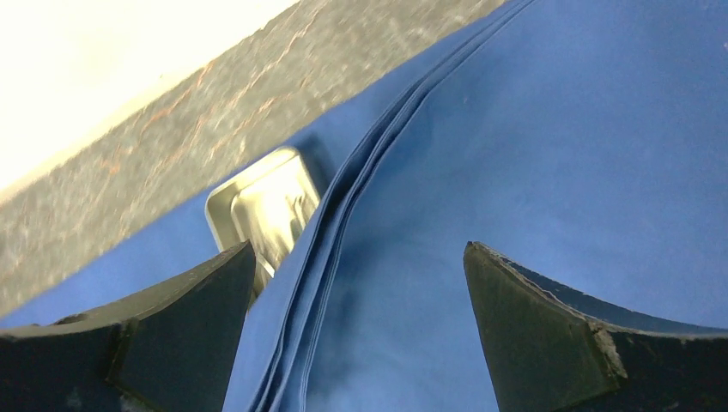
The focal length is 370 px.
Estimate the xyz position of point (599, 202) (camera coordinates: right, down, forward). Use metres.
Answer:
(0.138, -0.003, 0.214)

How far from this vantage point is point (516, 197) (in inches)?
9.05

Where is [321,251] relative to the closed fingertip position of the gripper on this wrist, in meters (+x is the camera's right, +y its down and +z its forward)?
(-0.026, 0.013, 0.106)

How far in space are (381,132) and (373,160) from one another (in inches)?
0.79

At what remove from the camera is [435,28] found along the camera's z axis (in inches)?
9.94

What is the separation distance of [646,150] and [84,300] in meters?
0.479

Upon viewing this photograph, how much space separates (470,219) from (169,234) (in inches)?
10.09

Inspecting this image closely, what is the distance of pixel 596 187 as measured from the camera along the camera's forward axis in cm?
21.5

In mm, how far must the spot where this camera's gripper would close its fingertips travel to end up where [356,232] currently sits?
110

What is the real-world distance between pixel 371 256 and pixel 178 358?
178 mm

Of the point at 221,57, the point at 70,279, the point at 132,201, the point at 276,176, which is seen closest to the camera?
the point at 276,176

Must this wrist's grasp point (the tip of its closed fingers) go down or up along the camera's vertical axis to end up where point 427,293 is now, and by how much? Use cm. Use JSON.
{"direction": "down", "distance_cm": 4.1}

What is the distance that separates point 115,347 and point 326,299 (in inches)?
7.90

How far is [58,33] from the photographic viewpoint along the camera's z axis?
0.274 metres

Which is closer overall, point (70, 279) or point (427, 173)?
point (427, 173)

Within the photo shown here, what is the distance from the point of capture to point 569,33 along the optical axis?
0.222 m

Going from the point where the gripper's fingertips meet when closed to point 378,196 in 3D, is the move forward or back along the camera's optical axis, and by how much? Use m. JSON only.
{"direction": "forward", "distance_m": 0.108}

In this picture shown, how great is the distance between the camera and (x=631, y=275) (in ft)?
0.682

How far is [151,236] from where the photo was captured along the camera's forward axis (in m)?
0.335

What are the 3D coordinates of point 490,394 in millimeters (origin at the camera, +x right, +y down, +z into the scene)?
(81, 117, 231)

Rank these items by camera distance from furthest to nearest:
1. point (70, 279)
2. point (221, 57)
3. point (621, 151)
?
point (70, 279) → point (221, 57) → point (621, 151)

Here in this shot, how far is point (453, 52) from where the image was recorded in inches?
9.64

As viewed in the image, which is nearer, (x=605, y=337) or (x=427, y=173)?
(x=605, y=337)

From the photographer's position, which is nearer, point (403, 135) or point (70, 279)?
point (403, 135)

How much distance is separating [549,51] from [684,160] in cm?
9.7

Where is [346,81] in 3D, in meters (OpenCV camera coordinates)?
(-0.012, -0.094, 0.275)

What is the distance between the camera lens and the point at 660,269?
20.3cm
